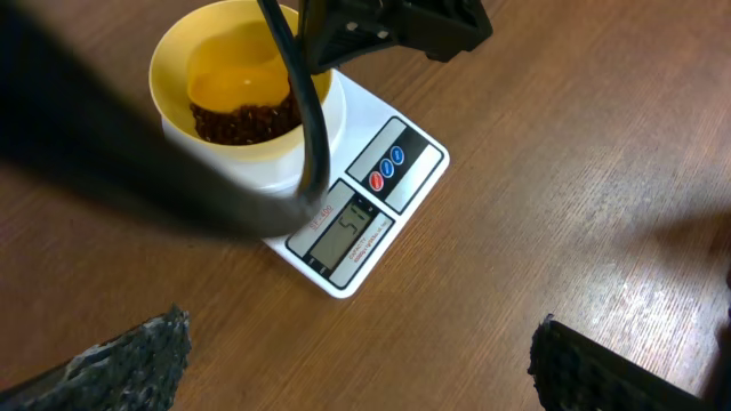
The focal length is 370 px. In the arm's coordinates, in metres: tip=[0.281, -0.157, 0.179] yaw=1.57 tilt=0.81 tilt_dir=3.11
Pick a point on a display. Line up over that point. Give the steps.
Display: pixel (348, 226)
Spot straight below the gripper: (356, 341)
Error right in the image ≈ -0.007 m
Error up in the image ≈ 0.083 m
Image right, in the arm's axes = (cos(yaw), sin(yaw)) = (cos(1.57), sin(1.57)) = (0.001, 1.000)
Image up, in the arm's axes = (-sin(yaw), cos(yaw)) = (-1.000, 0.001)
Move = error right · image right + error up · image up = -0.007 · (0.001, 1.000) + 0.083 · (-1.000, 0.001) = (-0.083, -0.007) m
Goal = tip + move = (0.281, -0.157) + (-0.083, -0.007) = (0.198, -0.164) m
Length of the move = √((-0.083)² + (-0.007)²) = 0.083 m
Lined up before moving (within 0.02 m)? 0.083 ≥ 0.02, so no
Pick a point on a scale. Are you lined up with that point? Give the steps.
Scale: pixel (390, 161)
Spot straight below the gripper: (356, 341)
Error right in the image ≈ 0.026 m
Error up in the image ≈ 0.138 m
Image right, in the arm's axes = (cos(yaw), sin(yaw)) = (cos(1.57), sin(1.57)) = (0.001, 1.000)
Image up, in the arm's axes = (-sin(yaw), cos(yaw)) = (-1.000, 0.001)
Move = error right · image right + error up · image up = 0.026 · (0.001, 1.000) + 0.138 · (-1.000, 0.001) = (-0.138, 0.026) m
Goal = tip + move = (0.281, -0.157) + (-0.138, 0.026) = (0.143, -0.131) m
Length of the move = √((-0.138)² + 0.026²) = 0.140 m
Lined up (within 0.02 m)? 0.140 ≥ 0.02, so no
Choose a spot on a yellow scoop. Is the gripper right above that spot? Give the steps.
Yellow scoop: pixel (237, 72)
Spot straight below the gripper: (356, 341)
Error right in the image ≈ -0.095 m
Error up in the image ≈ 0.193 m
Image right, in the arm's axes = (cos(yaw), sin(yaw)) = (cos(1.57), sin(1.57)) = (0.001, 1.000)
Image up, in the arm's axes = (-sin(yaw), cos(yaw)) = (-1.000, 0.001)
Move = error right · image right + error up · image up = -0.095 · (0.001, 1.000) + 0.193 · (-1.000, 0.001) = (-0.193, -0.095) m
Goal = tip + move = (0.281, -0.157) + (-0.193, -0.095) = (0.088, -0.252) m
Length of the move = √((-0.193)² + (-0.095)²) = 0.215 m
Lined up (within 0.02 m)? 0.215 ≥ 0.02, so no
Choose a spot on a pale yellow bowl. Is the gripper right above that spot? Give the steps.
Pale yellow bowl: pixel (219, 17)
Spot straight below the gripper: (356, 341)
Error right in the image ≈ -0.102 m
Error up in the image ≈ 0.219 m
Image right, in the arm's axes = (cos(yaw), sin(yaw)) = (cos(1.57), sin(1.57)) = (0.001, 1.000)
Image up, in the arm's axes = (-sin(yaw), cos(yaw)) = (-1.000, 0.001)
Move = error right · image right + error up · image up = -0.102 · (0.001, 1.000) + 0.219 · (-1.000, 0.001) = (-0.219, -0.102) m
Goal = tip + move = (0.281, -0.157) + (-0.219, -0.102) = (0.062, -0.259) m
Length of the move = √((-0.219)² + (-0.102)²) = 0.242 m
Lined up (within 0.02 m)? 0.242 ≥ 0.02, so no
